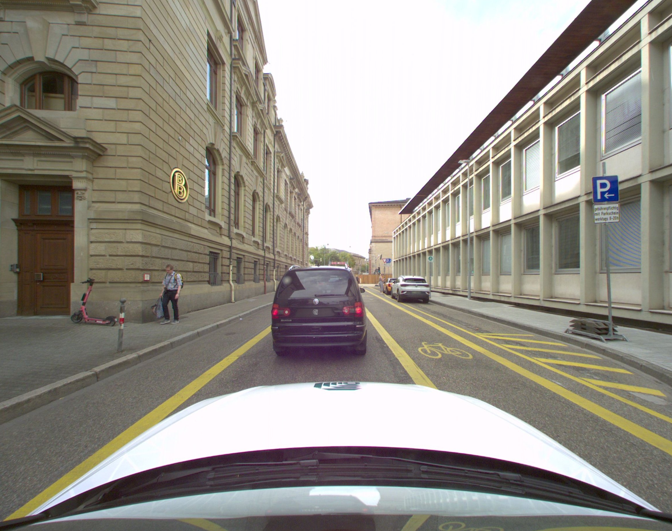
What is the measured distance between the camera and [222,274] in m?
14.3

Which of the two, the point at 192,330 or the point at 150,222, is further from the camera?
the point at 150,222

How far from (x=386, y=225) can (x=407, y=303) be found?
5032 centimetres

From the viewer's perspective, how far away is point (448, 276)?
2264 centimetres

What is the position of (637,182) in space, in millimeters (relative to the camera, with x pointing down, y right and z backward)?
(-2288, 8454, -8073)

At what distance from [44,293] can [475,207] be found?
20.3m

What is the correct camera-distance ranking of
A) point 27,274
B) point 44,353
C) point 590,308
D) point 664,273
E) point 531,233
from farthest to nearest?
1. point 531,233
2. point 590,308
3. point 27,274
4. point 664,273
5. point 44,353

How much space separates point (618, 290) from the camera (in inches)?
347

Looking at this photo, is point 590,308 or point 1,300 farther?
point 590,308

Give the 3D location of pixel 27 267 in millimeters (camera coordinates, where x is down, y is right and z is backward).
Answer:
(70, -9425, -8495)

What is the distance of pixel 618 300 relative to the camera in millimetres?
8775

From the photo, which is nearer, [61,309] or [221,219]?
[61,309]

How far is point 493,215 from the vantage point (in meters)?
15.6

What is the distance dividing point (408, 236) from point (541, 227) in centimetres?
2349

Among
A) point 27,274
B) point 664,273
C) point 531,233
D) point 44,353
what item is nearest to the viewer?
point 44,353

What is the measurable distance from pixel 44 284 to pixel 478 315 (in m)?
15.1

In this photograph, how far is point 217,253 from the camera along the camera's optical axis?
1418 centimetres

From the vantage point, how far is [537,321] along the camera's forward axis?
29.8 ft

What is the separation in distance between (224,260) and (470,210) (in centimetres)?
1598

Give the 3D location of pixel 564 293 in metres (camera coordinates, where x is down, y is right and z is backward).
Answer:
(1.08, 8.81, -10.90)

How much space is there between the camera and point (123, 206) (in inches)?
328

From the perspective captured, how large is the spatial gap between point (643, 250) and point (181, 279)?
13.2 metres

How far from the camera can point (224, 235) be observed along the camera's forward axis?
14.7 m
